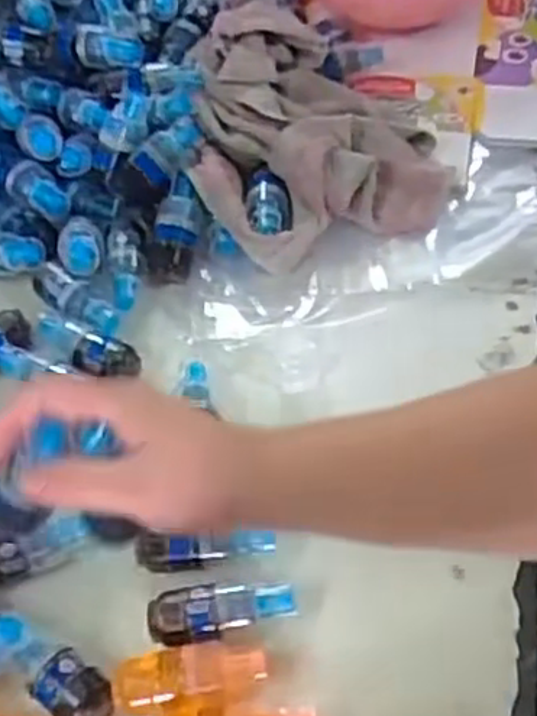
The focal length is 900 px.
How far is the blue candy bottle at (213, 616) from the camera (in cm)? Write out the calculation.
Edges: (146, 623), (297, 600)
True span ~ 8.2 cm
Span in pixels = sqrt((297 - 146)**2 + (623 - 600)**2) = 153 px
Depth = focal length * true span / span in pixels = 900 * 8.2 / 153 = 48.2 cm
